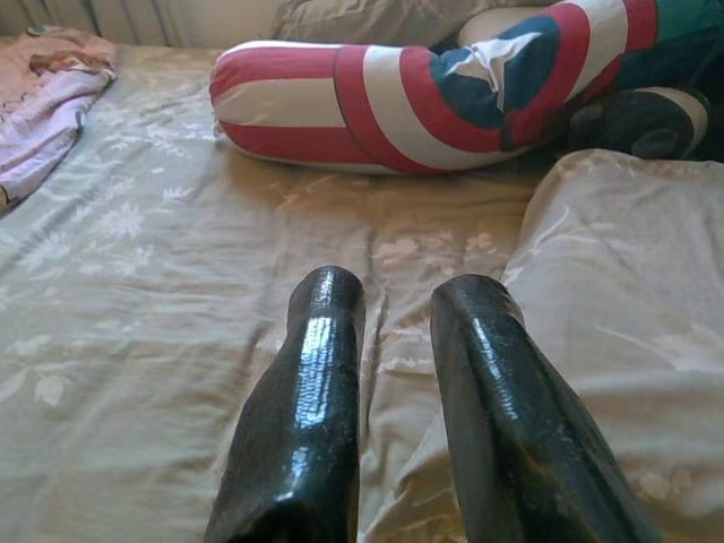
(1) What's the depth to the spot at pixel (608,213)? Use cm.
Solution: Roughly 55.9 centimeters from the viewpoint.
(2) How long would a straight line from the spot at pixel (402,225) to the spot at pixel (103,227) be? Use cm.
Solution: ~44.5 centimeters
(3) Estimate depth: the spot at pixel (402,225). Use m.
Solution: The spot at pixel (402,225) sits about 0.712 meters away.
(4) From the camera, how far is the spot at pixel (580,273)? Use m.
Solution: About 0.466 meters.
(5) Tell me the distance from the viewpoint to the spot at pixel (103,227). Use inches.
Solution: Close to 26.7 inches.
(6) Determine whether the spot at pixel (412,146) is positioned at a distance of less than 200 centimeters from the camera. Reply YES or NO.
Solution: YES
